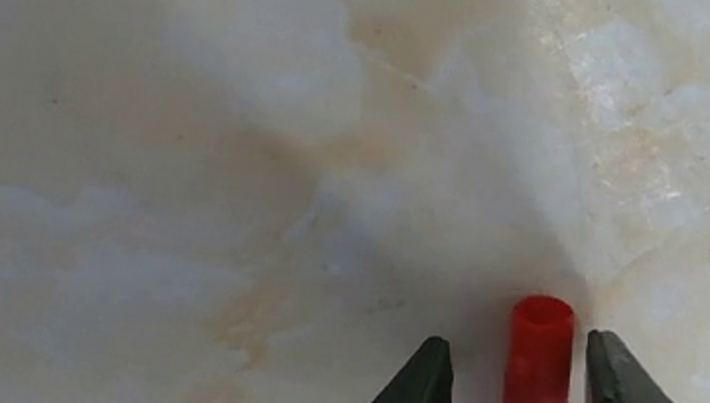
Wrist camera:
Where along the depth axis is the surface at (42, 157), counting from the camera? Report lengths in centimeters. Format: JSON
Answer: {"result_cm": 13.7}
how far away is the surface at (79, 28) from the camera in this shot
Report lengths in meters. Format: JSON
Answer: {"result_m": 0.129}
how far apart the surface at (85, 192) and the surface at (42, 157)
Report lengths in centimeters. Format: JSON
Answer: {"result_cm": 0.8}
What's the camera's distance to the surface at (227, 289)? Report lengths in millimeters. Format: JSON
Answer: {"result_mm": 146}
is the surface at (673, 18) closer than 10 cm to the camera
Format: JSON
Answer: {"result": false}
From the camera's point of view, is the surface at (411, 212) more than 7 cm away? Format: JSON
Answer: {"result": true}
